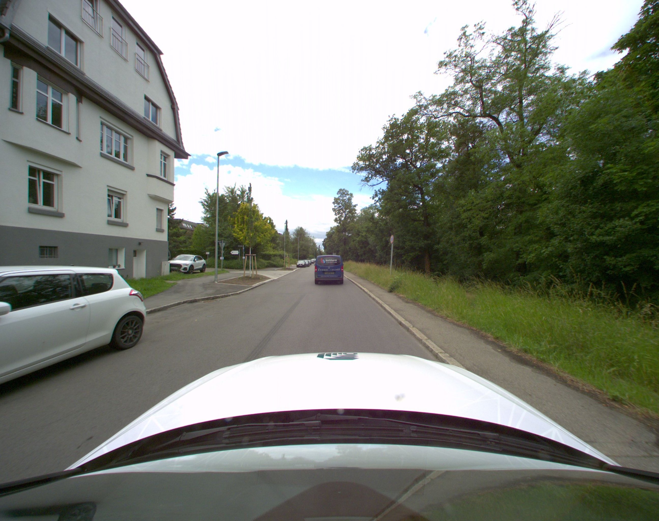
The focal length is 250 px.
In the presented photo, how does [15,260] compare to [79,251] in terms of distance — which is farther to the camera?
[79,251]

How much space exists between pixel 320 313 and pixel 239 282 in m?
11.9

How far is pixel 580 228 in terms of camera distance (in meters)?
8.20

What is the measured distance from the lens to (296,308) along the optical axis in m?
8.77

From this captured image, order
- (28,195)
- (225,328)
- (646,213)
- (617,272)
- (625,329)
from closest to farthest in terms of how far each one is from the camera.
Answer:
(625,329) < (225,328) < (646,213) < (617,272) < (28,195)

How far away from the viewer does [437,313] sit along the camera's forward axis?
714cm

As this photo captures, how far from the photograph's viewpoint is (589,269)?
29.8 ft

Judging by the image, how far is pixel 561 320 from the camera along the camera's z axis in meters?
4.65

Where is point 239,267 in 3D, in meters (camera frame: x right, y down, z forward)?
(-12.20, 1.05, 31.79)

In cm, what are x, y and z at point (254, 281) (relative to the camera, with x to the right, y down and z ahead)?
(-583, 162, 1804)

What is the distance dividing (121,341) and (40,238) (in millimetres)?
10159

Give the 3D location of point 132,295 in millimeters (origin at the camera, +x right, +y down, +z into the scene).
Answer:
(-3893, 690, 4748)

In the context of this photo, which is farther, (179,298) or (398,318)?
(179,298)

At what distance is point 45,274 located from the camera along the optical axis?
10070mm

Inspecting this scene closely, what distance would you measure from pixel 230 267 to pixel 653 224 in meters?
33.4

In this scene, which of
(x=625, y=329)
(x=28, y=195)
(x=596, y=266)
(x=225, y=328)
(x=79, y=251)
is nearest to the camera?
(x=625, y=329)

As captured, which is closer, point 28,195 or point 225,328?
point 225,328

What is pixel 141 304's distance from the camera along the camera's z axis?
483cm

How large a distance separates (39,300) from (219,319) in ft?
13.5

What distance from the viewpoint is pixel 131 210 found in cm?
1426

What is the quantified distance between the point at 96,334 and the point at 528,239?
1656cm

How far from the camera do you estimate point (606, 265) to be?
8.10 metres

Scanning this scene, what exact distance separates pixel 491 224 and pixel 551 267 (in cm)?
499
